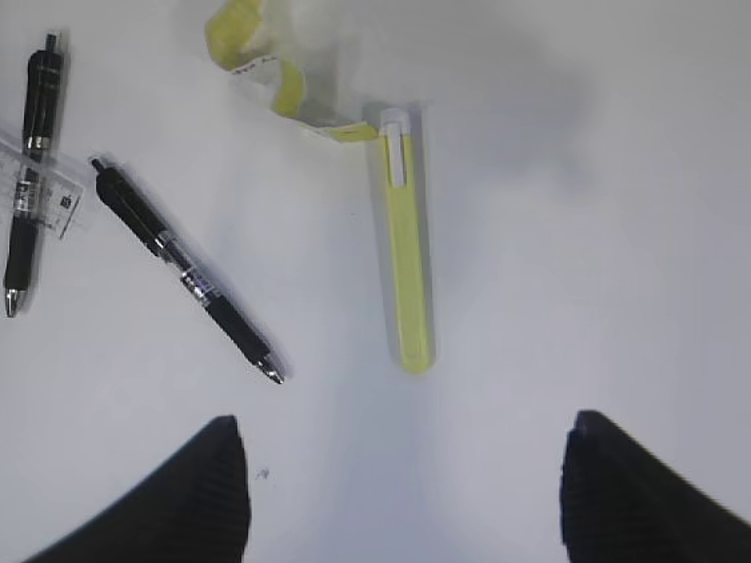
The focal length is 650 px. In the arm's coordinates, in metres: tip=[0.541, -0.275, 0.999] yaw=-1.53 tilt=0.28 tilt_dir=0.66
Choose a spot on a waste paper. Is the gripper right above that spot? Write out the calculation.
Waste paper: pixel (266, 60)
Where the gripper would land: (462, 265)
Gap right in the image ≈ -0.094 m
Gap up in the image ≈ 0.096 m
Image right, in the arm's axes = (cos(yaw), sin(yaw)) = (cos(-1.53), sin(-1.53)) = (0.041, -0.999)
Image up, in the arm's axes = (-sin(yaw), cos(yaw)) = (0.999, 0.041)
Move = gap right × image right + gap up × image up = -0.094 × (0.041, -0.999) + 0.096 × (0.999, 0.041) = (0.092, 0.098) m
New position = tip + move = (0.541, -0.275) + (0.092, 0.098) = (0.633, -0.177) m
Distance to move = √(0.092² + 0.098²) = 0.134 m
Lined up (within 0.02 m)? 0.134 ≥ 0.02, so no
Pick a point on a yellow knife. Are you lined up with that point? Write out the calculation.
Yellow knife: pixel (406, 254)
Where the gripper would land: (462, 265)
Gap right in the image ≈ -0.027 m
Gap up in the image ≈ 0.006 m
Image right, in the arm's axes = (cos(yaw), sin(yaw)) = (cos(-1.53), sin(-1.53)) = (0.041, -0.999)
Image up, in the arm's axes = (-sin(yaw), cos(yaw)) = (0.999, 0.041)
Move = gap right × image right + gap up × image up = -0.027 × (0.041, -0.999) + 0.006 × (0.999, 0.041) = (0.005, 0.027) m
New position = tip + move = (0.541, -0.275) + (0.005, 0.027) = (0.546, -0.248) m
Distance to move = √(0.005² + 0.027²) = 0.027 m
Lined up (within 0.02 m)? 0.027 ≥ 0.02, so no
